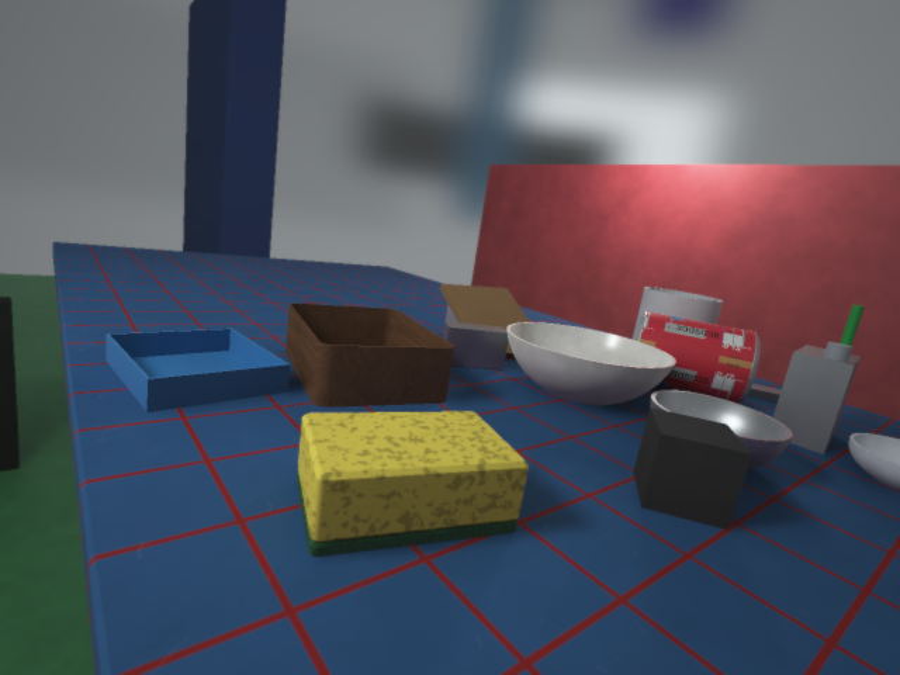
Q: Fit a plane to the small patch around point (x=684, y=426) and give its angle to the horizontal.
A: about 0°
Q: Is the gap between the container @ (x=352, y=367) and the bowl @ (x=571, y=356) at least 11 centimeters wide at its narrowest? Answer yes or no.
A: no
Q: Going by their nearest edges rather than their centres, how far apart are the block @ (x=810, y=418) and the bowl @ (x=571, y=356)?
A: about 8 centimeters
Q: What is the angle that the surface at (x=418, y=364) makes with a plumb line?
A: about 0°
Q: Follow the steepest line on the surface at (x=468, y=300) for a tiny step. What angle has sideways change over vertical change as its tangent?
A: about 59°
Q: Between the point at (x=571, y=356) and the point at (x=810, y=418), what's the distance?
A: about 20 centimeters
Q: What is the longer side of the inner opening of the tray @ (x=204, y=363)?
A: about 10 centimeters
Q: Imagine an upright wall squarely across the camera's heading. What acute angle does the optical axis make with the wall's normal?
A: about 13°
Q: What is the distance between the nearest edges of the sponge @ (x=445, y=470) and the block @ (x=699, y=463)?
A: about 8 centimeters
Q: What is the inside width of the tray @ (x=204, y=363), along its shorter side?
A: about 8 centimeters
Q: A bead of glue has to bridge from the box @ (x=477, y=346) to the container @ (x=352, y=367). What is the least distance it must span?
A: about 4 centimeters
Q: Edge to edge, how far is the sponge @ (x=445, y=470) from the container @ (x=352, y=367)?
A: about 9 centimeters
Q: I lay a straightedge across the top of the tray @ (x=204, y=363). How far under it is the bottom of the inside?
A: about 2 centimeters
